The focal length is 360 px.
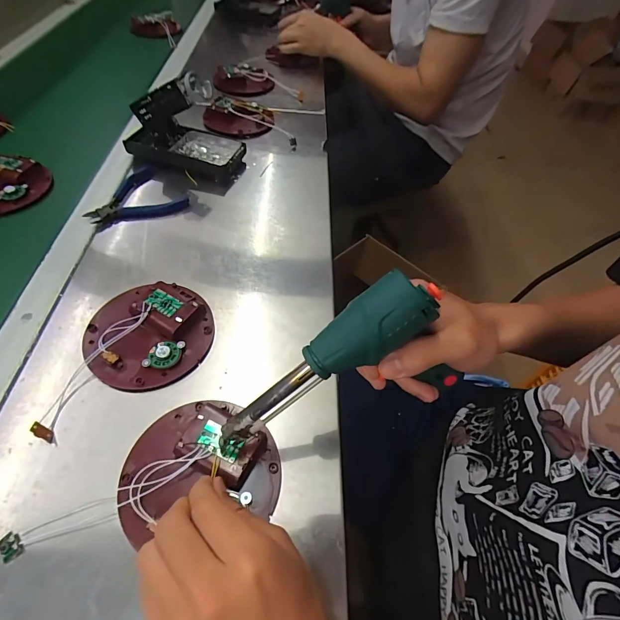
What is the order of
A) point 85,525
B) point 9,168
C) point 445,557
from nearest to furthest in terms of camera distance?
point 85,525
point 445,557
point 9,168

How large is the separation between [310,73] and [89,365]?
2.757 feet

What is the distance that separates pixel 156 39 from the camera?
37.24 inches

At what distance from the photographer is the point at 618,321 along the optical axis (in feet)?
1.067

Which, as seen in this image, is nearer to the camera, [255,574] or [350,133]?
[255,574]

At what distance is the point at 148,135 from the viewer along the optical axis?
550mm

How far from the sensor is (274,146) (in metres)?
0.592

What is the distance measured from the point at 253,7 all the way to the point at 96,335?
113.0 cm

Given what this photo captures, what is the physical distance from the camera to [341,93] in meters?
1.032

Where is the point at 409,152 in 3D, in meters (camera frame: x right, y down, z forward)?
(0.272, -0.430, 0.976)

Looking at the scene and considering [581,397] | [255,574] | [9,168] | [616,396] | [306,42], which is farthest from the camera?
[306,42]

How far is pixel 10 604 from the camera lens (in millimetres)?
238

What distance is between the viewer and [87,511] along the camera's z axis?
0.896ft

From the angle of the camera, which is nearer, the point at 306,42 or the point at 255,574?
the point at 255,574

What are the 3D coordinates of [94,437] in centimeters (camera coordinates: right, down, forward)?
(-18.4, 10.9, 30.6)

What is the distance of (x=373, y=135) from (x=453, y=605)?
100.6 cm

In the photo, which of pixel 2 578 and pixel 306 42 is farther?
pixel 306 42

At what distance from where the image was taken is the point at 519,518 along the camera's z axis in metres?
0.235

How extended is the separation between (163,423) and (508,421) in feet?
0.968

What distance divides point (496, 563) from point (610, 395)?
0.144 meters

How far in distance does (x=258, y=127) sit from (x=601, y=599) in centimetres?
69.2

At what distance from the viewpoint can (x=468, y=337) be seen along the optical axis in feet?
0.813

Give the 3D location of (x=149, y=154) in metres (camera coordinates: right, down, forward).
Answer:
(-0.242, -0.235, 0.541)
